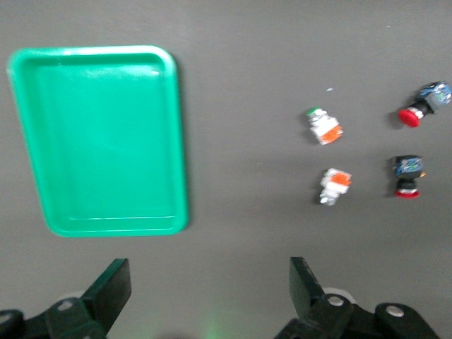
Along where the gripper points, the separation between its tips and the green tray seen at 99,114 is 12.9 inches.
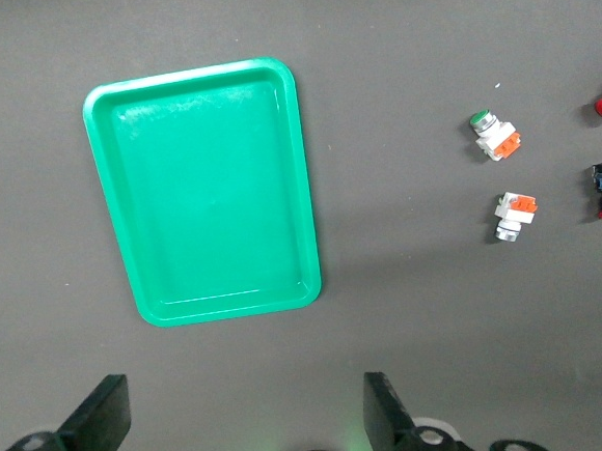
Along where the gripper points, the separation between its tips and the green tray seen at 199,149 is 15.0 inches.
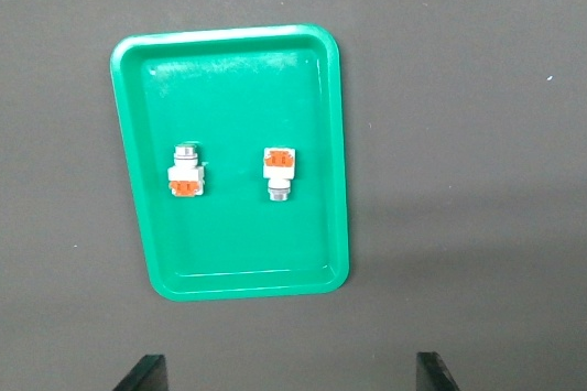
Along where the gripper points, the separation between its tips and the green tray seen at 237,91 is 14.7 inches.
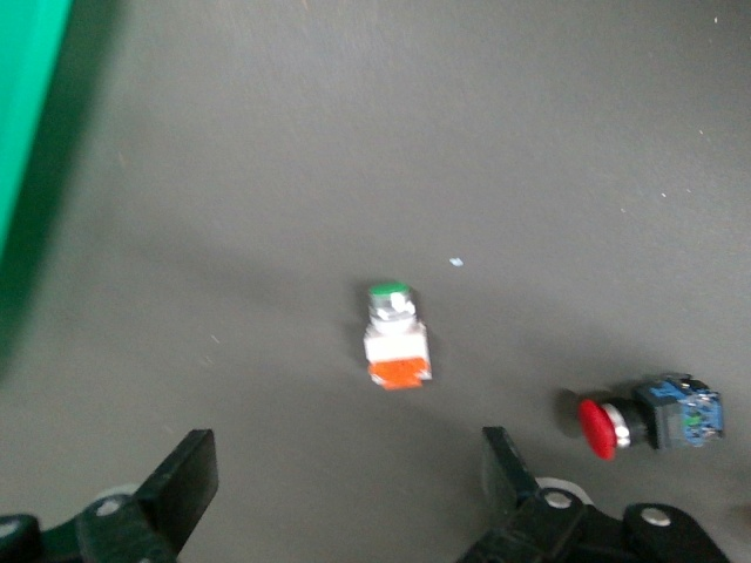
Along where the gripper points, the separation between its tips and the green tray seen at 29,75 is 4.0 inches.
